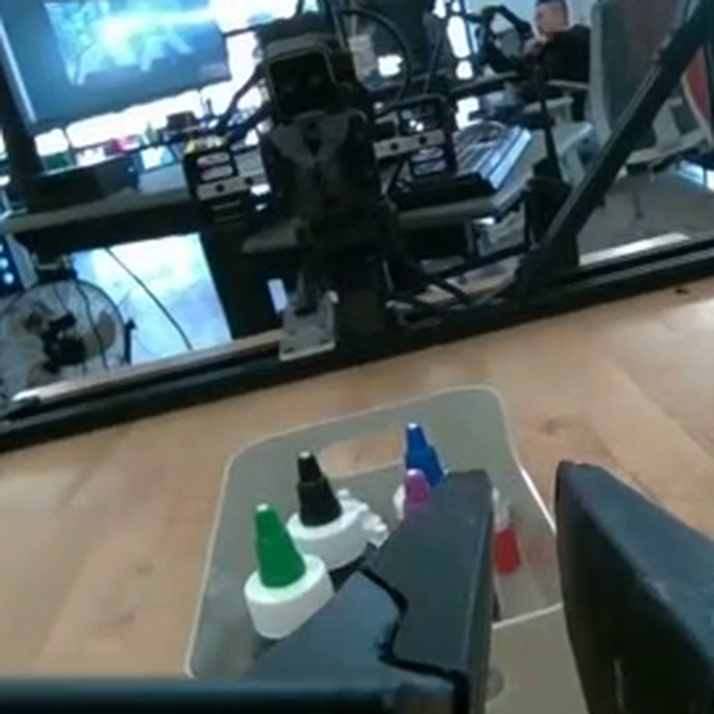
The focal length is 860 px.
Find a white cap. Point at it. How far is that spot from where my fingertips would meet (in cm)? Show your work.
Where the fingertips would meet: pixel (515, 488), depth ≈ 11.0 cm
White cap: pixel (280, 607), depth ≈ 27.1 cm
Ahead = object depth - fingertip depth = 27.1 - 11.0 = 16.1 cm
Right of the fingertips ≈ -5.9 cm
Down from the fingertips ≈ 6.6 cm
Total distance = √(ahead² + right² + down²) = √(16.1² + (-5.9)² + 6.6²) = 18.4 cm
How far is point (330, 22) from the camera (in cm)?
62.2
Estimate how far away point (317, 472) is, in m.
0.309
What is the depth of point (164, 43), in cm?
147.0
